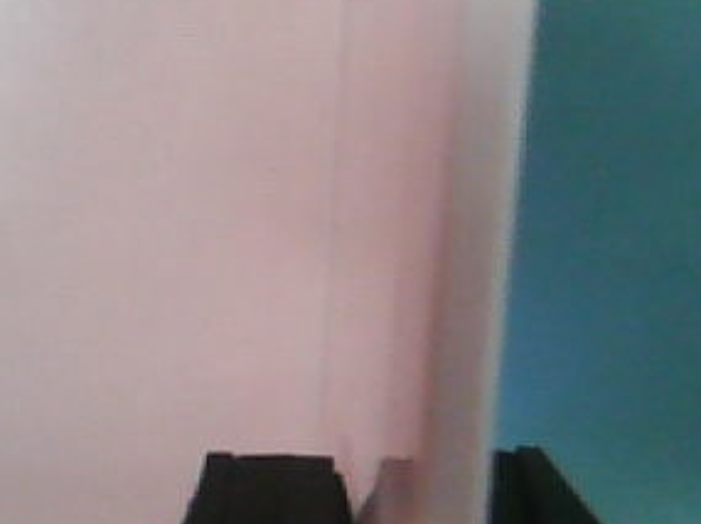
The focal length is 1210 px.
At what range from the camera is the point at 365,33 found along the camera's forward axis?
0.175m

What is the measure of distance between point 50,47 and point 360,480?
0.075m

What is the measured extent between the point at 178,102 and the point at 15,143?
2.3 centimetres

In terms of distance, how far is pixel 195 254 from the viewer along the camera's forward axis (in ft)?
0.578

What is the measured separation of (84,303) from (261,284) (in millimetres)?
25

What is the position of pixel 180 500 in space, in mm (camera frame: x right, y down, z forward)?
(-25, 35, 182)

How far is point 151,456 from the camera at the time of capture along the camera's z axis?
18.0 cm

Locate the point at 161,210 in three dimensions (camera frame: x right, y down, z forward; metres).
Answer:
(-0.027, -0.007, 0.175)

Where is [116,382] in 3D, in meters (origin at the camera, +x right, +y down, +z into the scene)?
(-0.034, 0.017, 0.178)

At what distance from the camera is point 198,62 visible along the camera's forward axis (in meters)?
0.172

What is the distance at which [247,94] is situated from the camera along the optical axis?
0.174m

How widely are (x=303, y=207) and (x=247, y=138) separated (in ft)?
0.043

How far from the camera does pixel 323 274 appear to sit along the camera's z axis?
180mm

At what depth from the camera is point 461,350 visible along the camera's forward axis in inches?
6.01

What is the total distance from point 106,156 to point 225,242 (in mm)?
21

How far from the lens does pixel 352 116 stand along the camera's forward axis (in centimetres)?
17.7

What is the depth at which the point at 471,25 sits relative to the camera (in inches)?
7.10

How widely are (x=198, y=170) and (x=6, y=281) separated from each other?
0.031 m
